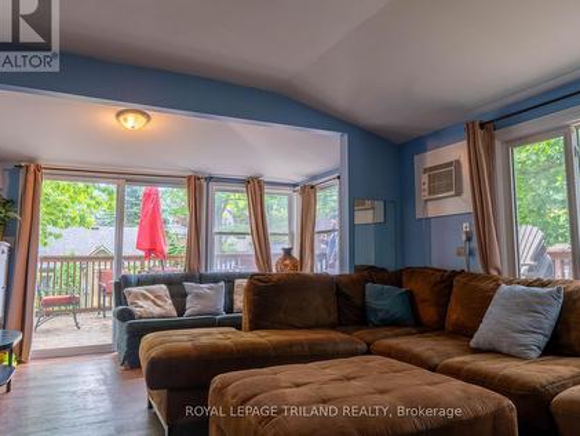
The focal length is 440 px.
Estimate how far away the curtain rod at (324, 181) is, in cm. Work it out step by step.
Edges: (312, 184), (341, 176)
Real size ~ 38.7 cm
Apparent size = sqrt((341 - 312)**2 + (184 - 176)**2) = 30 px
Depth = focal length * real size / apparent size = 440 * 38.7 / 30 = 567.6 cm
